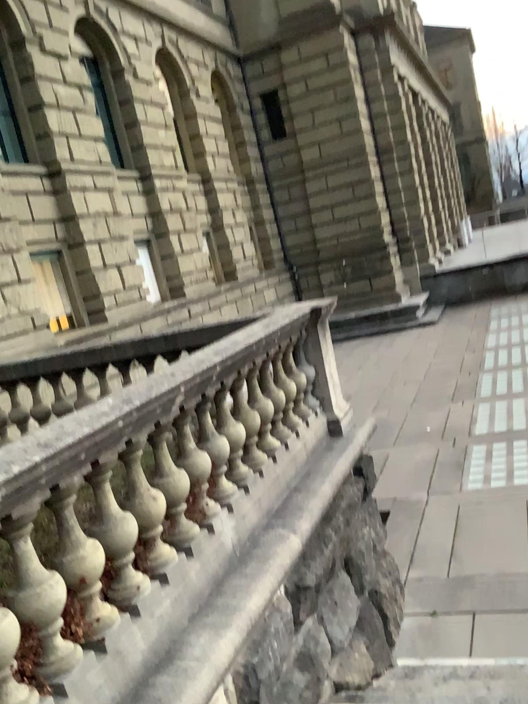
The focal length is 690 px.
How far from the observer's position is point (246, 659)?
3.21 meters

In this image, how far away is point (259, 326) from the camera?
15.1ft

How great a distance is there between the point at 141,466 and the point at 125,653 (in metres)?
0.80

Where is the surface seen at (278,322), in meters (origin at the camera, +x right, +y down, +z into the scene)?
(0.10, -0.20, 4.76)

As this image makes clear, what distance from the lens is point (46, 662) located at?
2.42 meters

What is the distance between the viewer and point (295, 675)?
11.9 ft

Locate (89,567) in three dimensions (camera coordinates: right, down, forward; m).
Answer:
(-0.69, 0.85, 2.73)

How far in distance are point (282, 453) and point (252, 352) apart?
0.80m

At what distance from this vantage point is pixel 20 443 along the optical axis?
94.4 inches

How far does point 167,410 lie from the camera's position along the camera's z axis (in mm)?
3386

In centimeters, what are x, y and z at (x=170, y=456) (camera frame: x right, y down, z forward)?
(-46, 52, 344)

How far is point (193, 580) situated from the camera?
327cm

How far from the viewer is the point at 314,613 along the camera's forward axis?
4.00 meters

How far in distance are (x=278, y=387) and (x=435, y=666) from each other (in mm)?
2165

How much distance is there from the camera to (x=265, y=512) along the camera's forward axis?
13.6ft
